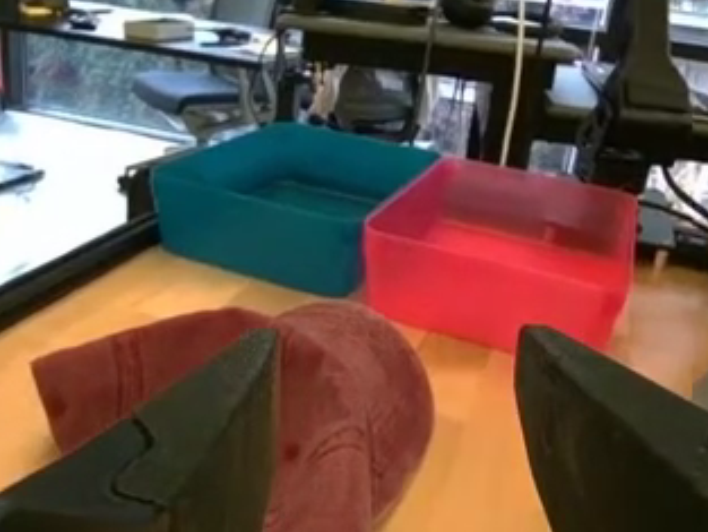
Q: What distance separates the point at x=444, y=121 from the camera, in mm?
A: 1417 millimetres.
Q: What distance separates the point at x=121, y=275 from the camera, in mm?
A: 556 millimetres.
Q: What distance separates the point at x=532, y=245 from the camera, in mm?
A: 690 millimetres.
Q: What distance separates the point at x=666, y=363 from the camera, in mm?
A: 531 millimetres.
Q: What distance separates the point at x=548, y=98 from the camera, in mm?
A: 1112 millimetres.
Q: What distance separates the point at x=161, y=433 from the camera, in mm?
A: 70 millimetres.
